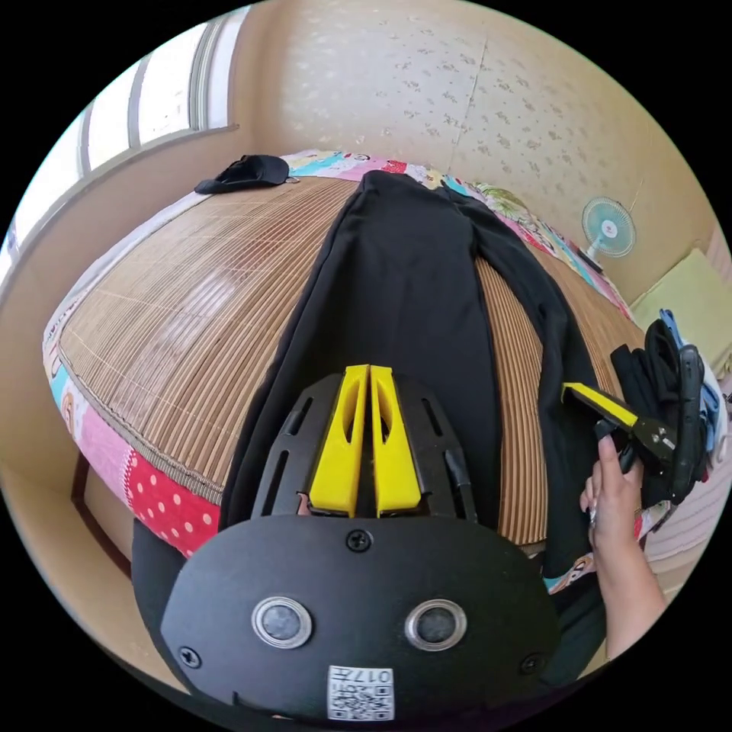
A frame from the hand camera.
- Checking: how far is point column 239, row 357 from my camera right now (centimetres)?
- 16.8cm
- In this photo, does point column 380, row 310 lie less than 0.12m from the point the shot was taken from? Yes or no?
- no
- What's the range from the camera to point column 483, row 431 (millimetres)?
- 160mm
